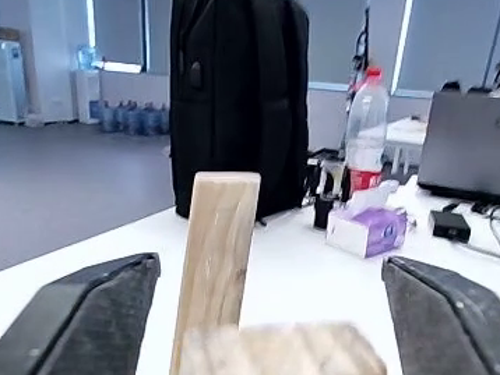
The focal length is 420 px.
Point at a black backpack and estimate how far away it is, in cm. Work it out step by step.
Location: (239, 84)
Edge pixels: (171, 93), (306, 93)
Apparent size = 306 - 171 = 135 px
Real size ~ 25.2 cm
Distance = focal length * real size / apparent size = 420 * 25.2 / 135 = 78.4 cm
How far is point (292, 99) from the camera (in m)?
0.797
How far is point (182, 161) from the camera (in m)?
0.817
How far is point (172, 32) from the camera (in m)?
0.750
